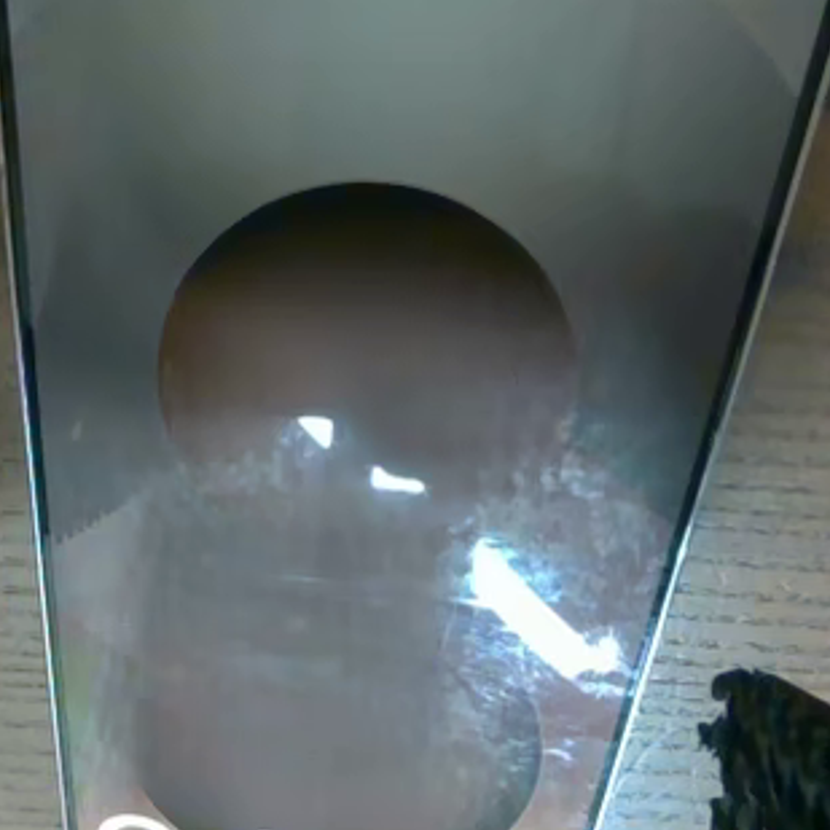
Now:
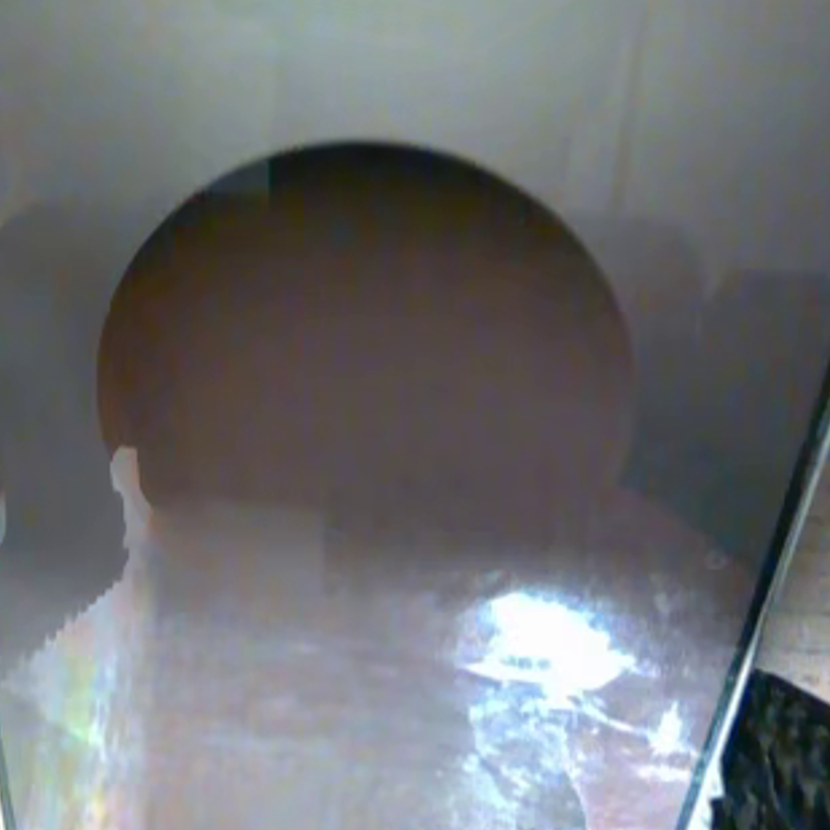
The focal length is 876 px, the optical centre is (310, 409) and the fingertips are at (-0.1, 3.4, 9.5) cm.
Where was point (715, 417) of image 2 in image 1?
[640, 398]
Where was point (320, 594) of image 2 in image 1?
[327, 536]
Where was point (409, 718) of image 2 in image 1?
[398, 641]
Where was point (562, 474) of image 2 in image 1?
[521, 442]
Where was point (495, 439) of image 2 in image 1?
[469, 413]
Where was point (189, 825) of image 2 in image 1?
[213, 732]
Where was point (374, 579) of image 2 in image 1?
[371, 524]
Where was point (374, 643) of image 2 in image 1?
[372, 577]
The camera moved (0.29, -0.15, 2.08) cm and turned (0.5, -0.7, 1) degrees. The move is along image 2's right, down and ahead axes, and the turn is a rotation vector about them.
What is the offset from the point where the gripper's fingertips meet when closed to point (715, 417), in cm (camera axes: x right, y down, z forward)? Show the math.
In image 1: (640, 398)
Lens distortion: small
With the camera's turn undone = (640, 398) rotated by (-0.5, 0.7, -1) degrees = (652, 400)
Shift in x = 652 − 715 = -63 px
Pixels from centre = 652 − 310 = 342 px
Depth = (focal length × move right − pixels from centre × move ahead) ÷ shift = (876 × 0.29 − 342 × 2.08) ÷ (-63) = (254.04 − 711.36) ÷ (-63) = -457.32 ÷ (-63) = 7.3 cm
Right of the camera = (x − centre x) × depth ÷ focal length = (715 − 310) × 7.3 ÷ 876 = 3.4 cm
Down from the camera = (y − centre y) × depth ÷ focal length = (417 − 409) × 7.3 ÷ 876 = 0.1 cm
Offset = (right, down, depth) − fingertips = (3.4, 0.1, 7.3) − (-0.1, 3.4, 9.5) = (3.5, -3.3, -2.2) cm
If I closed now, would that point be between the fingertips? no
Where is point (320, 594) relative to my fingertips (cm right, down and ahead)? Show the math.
In image 1: (327, 536)
Lens distortion: small
With the camera's turn undone = (327, 536) rotated by (-0.5, 0.7, -1) degrees = (340, 543)
Shift in y = 543 − 594 = -51 px
Pixels from centre = 543 − 409 = 134 px
Depth = (focal length × move down − pixels from centre × move ahead) ÷ shift = (876 × (-0.15) − 134 × 2.08) ÷ (-51) = (-131.4 − 278.72) ÷ (-51) = -410.12 ÷ (-51) = 8.0 cm
Right of the camera = (x − centre x) × depth ÷ focal length = (320 − 310) × 8.0 ÷ 876 = 0.1 cm
Down from the camera = (y − centre y) × depth ÷ focal length = (594 − 409) × 8.0 ÷ 876 = 1.7 cm
Offset = (right, down, depth) − fingertips = (0.1, 1.7, 8.0) − (-0.1, 3.4, 9.5) = (0.2, -1.7, -1.5) cm
If I closed now, would that point be between the fingertips? no
